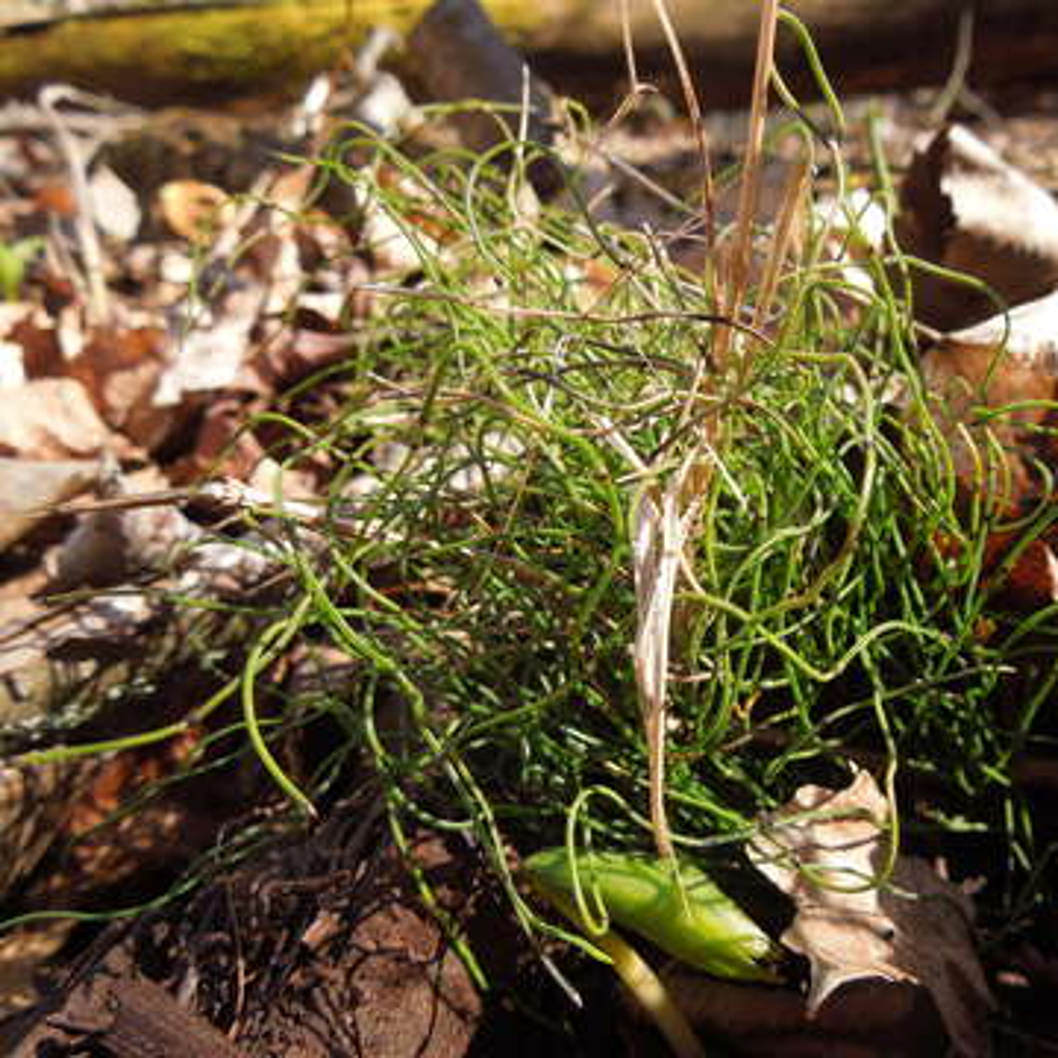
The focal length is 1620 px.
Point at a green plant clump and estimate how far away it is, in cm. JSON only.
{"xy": [624, 489], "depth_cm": 22.5}
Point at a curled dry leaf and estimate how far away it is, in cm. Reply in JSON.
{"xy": [1033, 383], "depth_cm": 26.2}
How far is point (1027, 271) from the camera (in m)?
0.299
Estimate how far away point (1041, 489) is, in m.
0.267
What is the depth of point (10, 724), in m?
0.275
